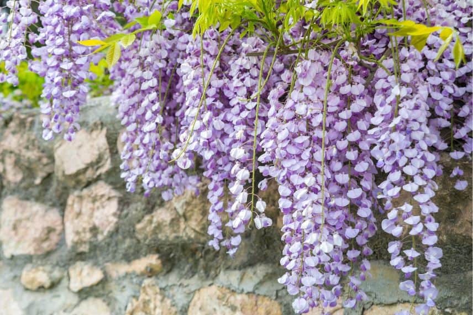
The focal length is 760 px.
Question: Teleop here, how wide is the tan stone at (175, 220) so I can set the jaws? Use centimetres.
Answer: It measures about 8.5 centimetres.

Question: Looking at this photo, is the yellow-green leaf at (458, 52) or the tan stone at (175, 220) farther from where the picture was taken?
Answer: The more distant is the tan stone.

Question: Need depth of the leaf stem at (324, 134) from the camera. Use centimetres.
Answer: Estimated at 114.8 centimetres.

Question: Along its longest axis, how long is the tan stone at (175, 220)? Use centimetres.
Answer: It comes to about 16.3 centimetres.

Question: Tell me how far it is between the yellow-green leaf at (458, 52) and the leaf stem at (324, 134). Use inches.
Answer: It comes to 9.0 inches.

